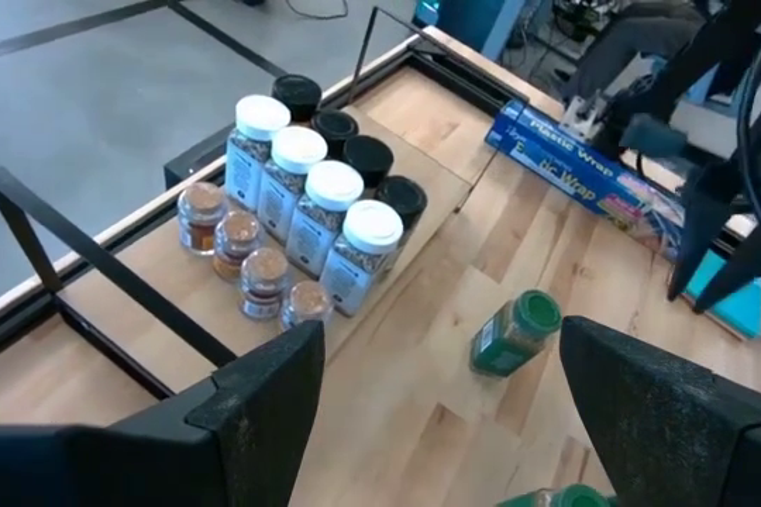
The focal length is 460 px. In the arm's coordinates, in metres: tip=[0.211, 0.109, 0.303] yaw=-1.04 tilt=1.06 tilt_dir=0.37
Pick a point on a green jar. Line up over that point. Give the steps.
Green jar: at (510, 338)
Where the gripper would land: below the image
Gap right in the image ≈ 0.167 m
Gap up in the image ≈ 0.155 m
Image right, in the arm's axes = (cos(yaw), sin(yaw)) = (cos(-1.04), sin(-1.04)) = (0.506, -0.862)
Image up, in the arm's axes = (-sin(yaw), cos(yaw)) = (0.862, 0.506)
Move = gap right × image right + gap up × image up = 0.167 × (0.506, -0.862) + 0.155 × (0.862, 0.506) = (0.218, -0.066) m
Goal = tip + move = (0.211, 0.109) + (0.218, -0.066) = (0.429, 0.043) m
Length of the move = √(0.218² + (-0.066)²) = 0.228 m
Lined up to begin with (within 0.02 m)? 0.228 ≥ 0.02, so no
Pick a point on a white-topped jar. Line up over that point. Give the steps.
White-topped jar: at (262, 114)
Where the gripper would land: below the image
Gap right in the image ≈ -0.085 m
Gap up in the image ≈ 0.282 m
Image right, in the arm's axes = (cos(yaw), sin(yaw)) = (cos(-1.04), sin(-1.04)) = (0.506, -0.862)
Image up, in the arm's axes = (-sin(yaw), cos(yaw)) = (0.862, 0.506)
Move = gap right × image right + gap up × image up = -0.085 × (0.506, -0.862) + 0.282 × (0.862, 0.506) = (0.200, 0.216) m
Goal = tip + move = (0.211, 0.109) + (0.200, 0.216) = (0.411, 0.325) m
Length of the move = √(0.200² + 0.216²) = 0.294 m
Lined up to begin with (within 0.02 m)? 0.294 ≥ 0.02, so no
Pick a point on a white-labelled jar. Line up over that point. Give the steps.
White-labelled jar: at (298, 145)
Where the gripper would land: below the image
Gap right in the image ≈ -0.051 m
Gap up in the image ≈ 0.254 m
Image right, in the arm's axes = (cos(yaw), sin(yaw)) = (cos(-1.04), sin(-1.04)) = (0.506, -0.862)
Image up, in the arm's axes = (-sin(yaw), cos(yaw)) = (0.862, 0.506)
Move = gap right × image right + gap up × image up = -0.051 × (0.506, -0.862) + 0.254 × (0.862, 0.506) = (0.193, 0.172) m
Goal = tip + move = (0.211, 0.109) + (0.193, 0.172) = (0.404, 0.281) m
Length of the move = √(0.193² + 0.172²) = 0.259 m
Lined up to begin with (within 0.02 m)? 0.259 ≥ 0.02, so no
